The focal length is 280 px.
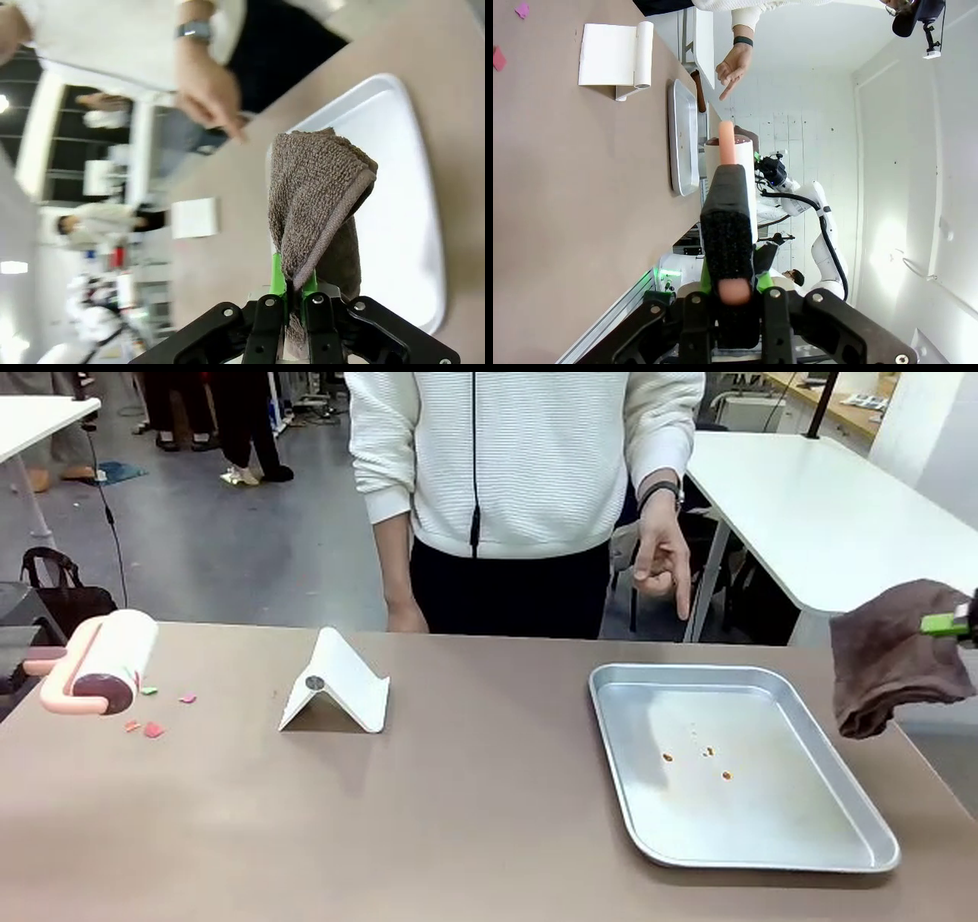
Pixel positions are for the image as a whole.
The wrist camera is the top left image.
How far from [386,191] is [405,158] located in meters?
0.052

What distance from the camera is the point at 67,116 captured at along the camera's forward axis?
5.009m

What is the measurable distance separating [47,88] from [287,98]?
6.281 metres

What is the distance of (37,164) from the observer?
4.516 meters

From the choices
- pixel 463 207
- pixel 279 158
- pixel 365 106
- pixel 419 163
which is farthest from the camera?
pixel 365 106

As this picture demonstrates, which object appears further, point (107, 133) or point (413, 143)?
point (107, 133)

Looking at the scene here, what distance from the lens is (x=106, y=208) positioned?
7.235 feet

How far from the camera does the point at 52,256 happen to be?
425.6cm

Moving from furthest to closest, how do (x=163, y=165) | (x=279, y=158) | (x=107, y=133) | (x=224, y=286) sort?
(x=107, y=133), (x=163, y=165), (x=224, y=286), (x=279, y=158)

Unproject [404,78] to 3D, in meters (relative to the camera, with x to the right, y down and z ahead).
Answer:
(0.223, -0.150, 0.304)

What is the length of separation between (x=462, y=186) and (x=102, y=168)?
17.602 feet

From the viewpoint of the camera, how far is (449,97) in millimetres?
246

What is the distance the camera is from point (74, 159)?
502.9 cm

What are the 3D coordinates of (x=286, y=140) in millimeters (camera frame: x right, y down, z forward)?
(23, -24, 129)

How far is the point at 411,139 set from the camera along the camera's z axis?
301mm

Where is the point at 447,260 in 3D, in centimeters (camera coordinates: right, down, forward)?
(23.9, 8.0, 24.5)

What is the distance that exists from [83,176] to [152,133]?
393.4 centimetres

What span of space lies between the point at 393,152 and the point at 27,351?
17.556ft

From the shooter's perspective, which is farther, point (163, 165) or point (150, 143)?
point (163, 165)

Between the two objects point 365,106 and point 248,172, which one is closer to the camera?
point 365,106

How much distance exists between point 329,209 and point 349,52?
1.299 ft

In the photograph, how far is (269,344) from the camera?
0.273 ft

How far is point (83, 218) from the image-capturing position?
208.6 centimetres
